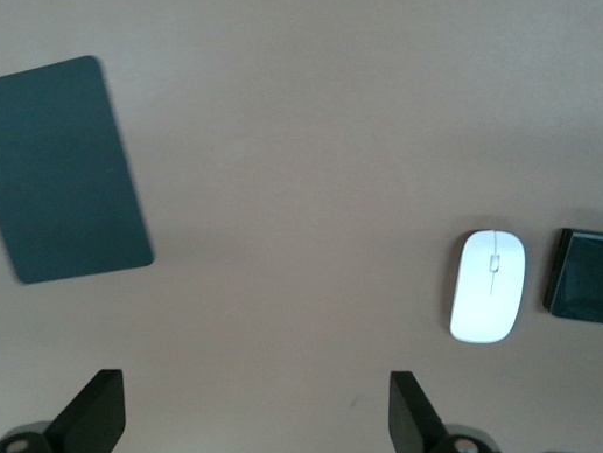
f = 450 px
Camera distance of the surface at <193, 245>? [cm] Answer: 45
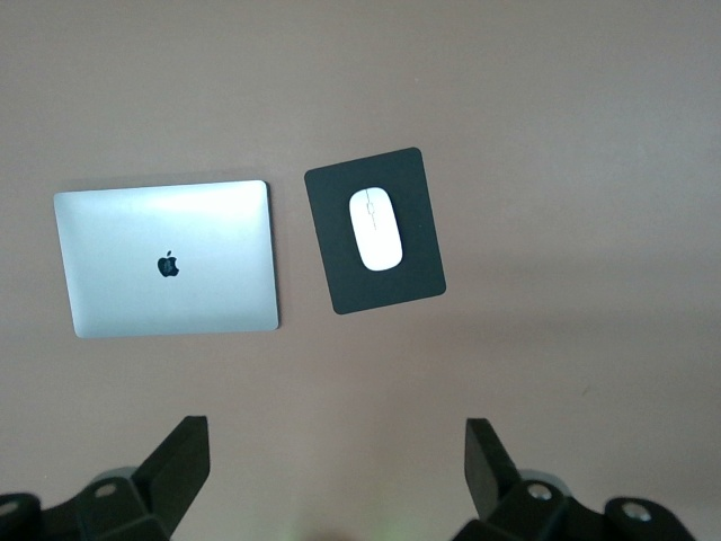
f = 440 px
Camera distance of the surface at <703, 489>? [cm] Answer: 66
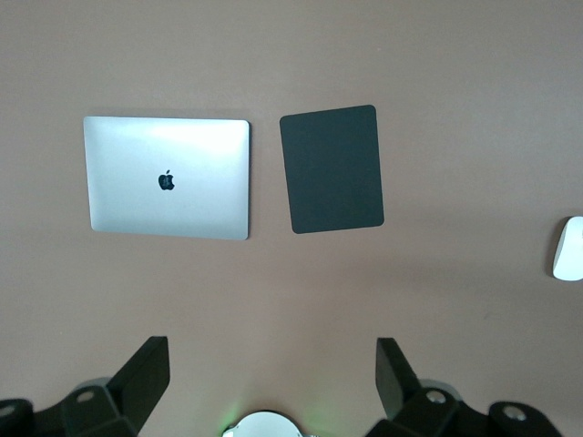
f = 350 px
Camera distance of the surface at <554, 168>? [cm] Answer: 59
